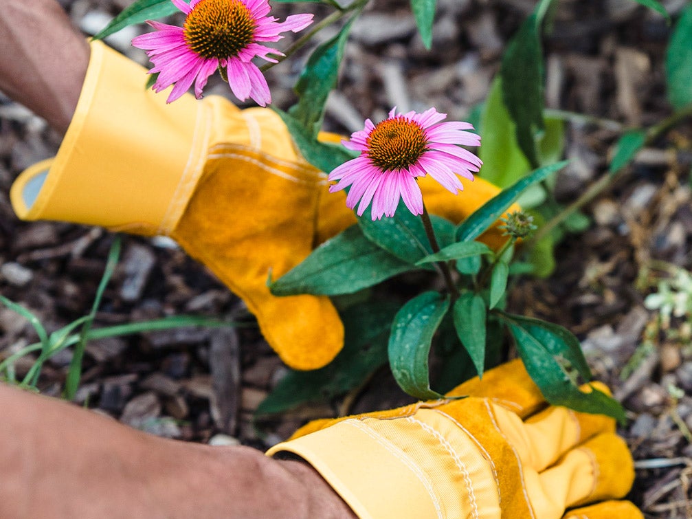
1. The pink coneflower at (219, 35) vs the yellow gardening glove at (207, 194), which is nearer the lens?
pink coneflower
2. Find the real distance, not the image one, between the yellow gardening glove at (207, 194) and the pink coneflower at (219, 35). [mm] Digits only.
138
